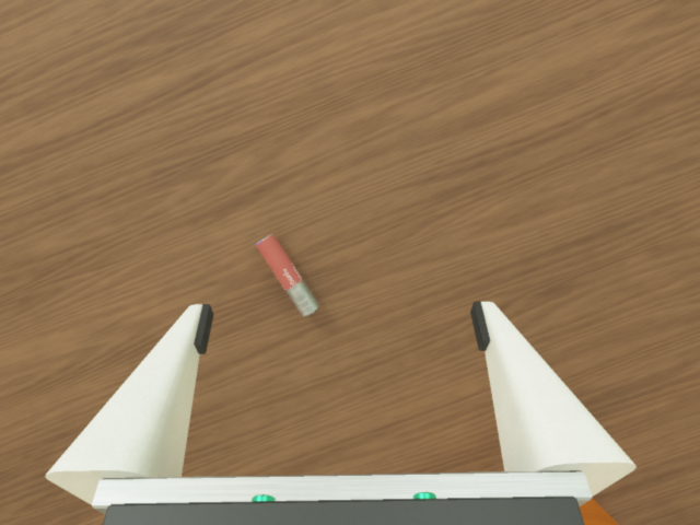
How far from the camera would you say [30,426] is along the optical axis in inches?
10.05

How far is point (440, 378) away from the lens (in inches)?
9.87

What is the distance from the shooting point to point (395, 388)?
0.826 ft

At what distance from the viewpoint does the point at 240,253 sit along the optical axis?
0.778 feet

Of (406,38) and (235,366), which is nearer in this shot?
(406,38)

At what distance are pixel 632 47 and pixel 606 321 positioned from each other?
5.33 inches

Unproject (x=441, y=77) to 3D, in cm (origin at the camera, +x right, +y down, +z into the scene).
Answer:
(4.4, -8.9, 22.1)

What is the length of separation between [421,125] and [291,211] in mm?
77

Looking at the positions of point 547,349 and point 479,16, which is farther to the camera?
point 547,349

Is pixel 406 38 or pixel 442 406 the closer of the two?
pixel 406 38

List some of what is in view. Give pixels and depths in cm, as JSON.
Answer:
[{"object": "battery", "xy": [288, 275], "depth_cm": 22.9}]

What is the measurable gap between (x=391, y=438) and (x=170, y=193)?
0.578 feet

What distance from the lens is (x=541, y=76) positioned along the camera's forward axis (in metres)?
0.221

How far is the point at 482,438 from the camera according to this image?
258mm

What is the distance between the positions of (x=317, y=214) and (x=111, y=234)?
0.106 meters

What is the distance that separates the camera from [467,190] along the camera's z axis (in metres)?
0.232

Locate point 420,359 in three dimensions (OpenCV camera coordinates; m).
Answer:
(0.038, 0.052, 0.249)

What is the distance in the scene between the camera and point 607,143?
227mm
